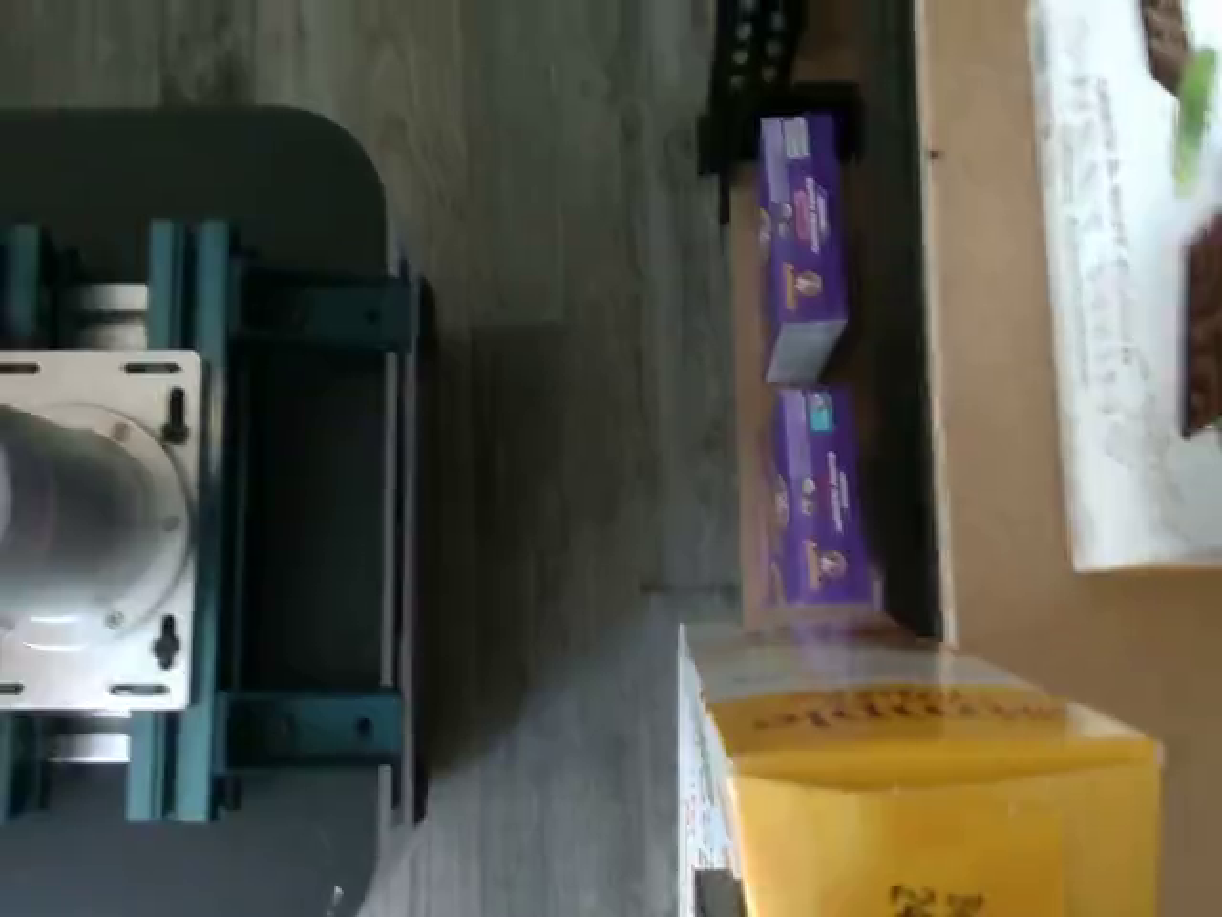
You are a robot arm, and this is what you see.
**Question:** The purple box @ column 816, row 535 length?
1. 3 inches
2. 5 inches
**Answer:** 2

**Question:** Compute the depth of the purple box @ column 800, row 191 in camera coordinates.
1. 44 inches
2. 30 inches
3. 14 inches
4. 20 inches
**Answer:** 2

